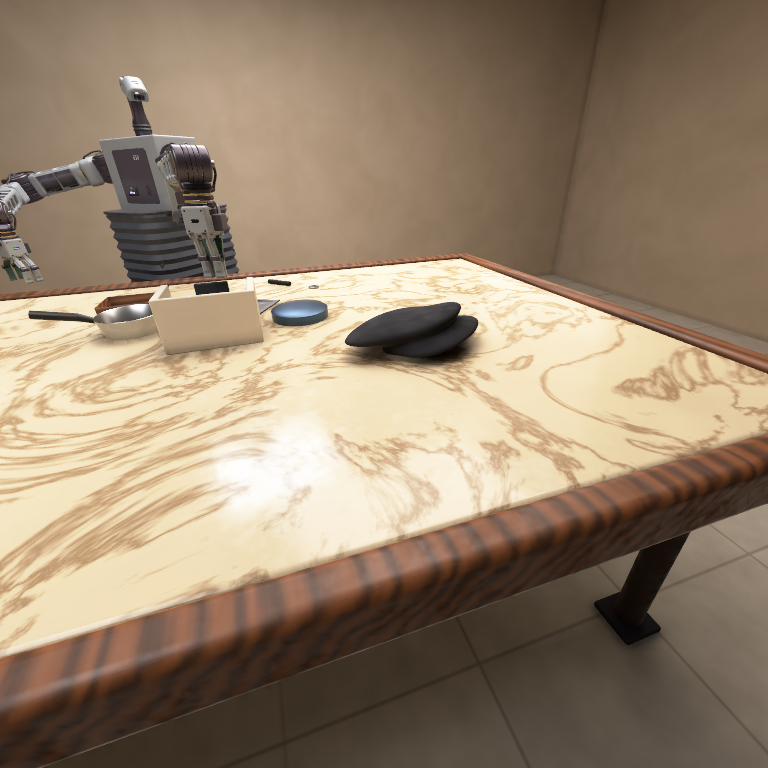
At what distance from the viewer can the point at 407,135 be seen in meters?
3.413

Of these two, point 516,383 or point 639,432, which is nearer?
point 639,432

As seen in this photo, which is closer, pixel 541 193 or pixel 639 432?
pixel 639 432

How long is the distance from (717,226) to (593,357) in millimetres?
3152

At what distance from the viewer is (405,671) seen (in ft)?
3.176

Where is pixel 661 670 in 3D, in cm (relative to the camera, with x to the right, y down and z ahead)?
(70.4, 72.7, 95.7)

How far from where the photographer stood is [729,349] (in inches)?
31.74

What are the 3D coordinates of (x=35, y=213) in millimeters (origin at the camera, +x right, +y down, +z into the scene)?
(-2657, -1300, 2875)

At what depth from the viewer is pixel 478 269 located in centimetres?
157.5

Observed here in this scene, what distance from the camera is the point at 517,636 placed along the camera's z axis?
103.5cm

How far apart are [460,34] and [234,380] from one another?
12.904 feet

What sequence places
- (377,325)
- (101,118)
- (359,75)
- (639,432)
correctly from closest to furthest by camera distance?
(639,432) → (377,325) → (101,118) → (359,75)

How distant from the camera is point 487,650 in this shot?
3.301 feet

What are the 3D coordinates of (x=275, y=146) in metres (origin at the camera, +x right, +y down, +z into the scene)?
(-0.905, -1.982, 3.147)

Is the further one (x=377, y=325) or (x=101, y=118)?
(x=101, y=118)

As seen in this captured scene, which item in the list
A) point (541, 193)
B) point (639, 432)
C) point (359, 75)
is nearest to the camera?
point (639, 432)

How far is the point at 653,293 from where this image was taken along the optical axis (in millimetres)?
3440

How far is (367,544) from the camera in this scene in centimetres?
41.7

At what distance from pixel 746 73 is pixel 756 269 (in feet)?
4.317

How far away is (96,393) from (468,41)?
407.3cm

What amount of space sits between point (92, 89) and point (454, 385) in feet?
11.807

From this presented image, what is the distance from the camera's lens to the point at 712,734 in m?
0.847

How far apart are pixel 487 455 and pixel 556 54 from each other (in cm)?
454.7
